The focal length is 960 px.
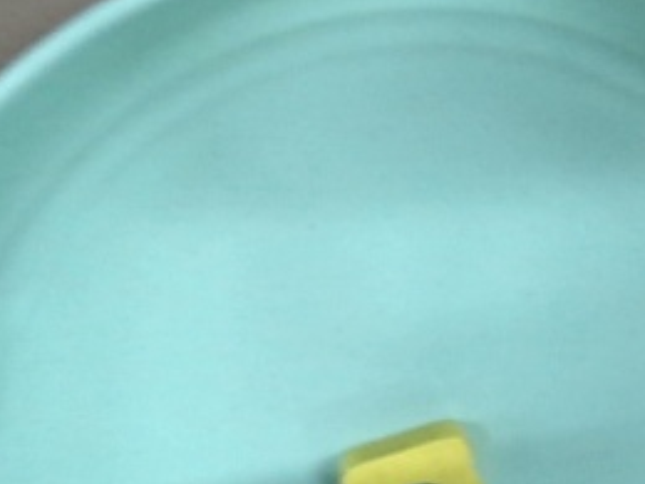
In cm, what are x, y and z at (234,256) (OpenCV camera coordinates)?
(-1.4, 0.3, 16.5)

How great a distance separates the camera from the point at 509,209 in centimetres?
16.4

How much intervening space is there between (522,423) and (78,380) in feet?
0.261

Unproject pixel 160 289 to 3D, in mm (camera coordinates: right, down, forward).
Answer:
(-27, 8, 165)

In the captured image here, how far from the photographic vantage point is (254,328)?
16.9 centimetres

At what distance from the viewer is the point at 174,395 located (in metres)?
0.171

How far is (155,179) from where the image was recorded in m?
0.158

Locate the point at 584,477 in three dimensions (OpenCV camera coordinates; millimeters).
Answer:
(51, 46, 180)

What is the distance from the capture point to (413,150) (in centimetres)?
16.0

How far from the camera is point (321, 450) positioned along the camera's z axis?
0.578ft

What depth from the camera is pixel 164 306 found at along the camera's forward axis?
166 millimetres

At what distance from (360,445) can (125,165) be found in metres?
0.065

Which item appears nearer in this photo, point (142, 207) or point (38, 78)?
point (38, 78)

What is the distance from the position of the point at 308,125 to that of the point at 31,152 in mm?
42

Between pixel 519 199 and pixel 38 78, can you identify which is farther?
pixel 519 199

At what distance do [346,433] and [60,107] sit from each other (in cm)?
7.5

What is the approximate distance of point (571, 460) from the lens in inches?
7.06

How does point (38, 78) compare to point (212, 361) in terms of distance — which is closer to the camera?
point (38, 78)

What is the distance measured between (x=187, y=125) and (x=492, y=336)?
0.065 m

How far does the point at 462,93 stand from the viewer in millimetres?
156
